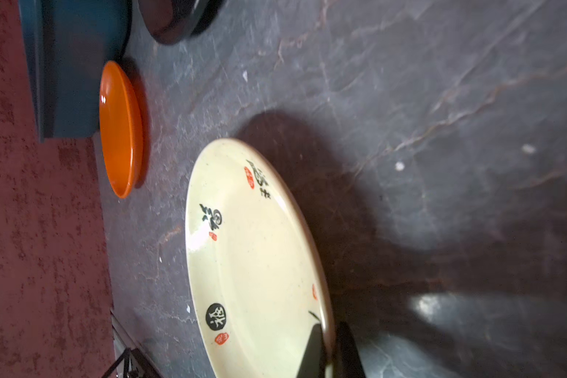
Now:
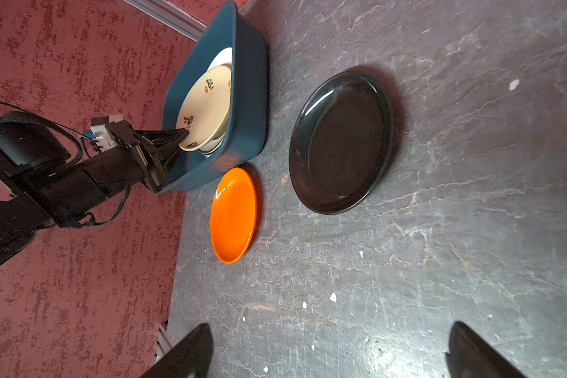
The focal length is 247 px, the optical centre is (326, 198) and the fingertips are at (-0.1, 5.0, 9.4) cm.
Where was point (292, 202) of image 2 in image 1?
[168, 70]
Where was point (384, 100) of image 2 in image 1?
out of view
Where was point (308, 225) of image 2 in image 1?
[187, 89]
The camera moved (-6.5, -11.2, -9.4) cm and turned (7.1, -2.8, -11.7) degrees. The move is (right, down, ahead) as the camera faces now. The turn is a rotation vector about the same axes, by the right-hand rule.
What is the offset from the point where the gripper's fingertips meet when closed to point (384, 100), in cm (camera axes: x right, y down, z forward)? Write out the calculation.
Match in image 1: out of view, so can't triangulate
Depth by eye ≈ 23.7 cm
Right of the camera ≈ 5.5 cm
Down from the camera ≈ -8.8 cm
Offset = (right, down, depth) - fingertips = (5.5, -8.8, 23.7) - (-0.1, 5.0, 9.4) = (5.6, -13.8, 14.3) cm
Would closing now pinch that exact spot? no
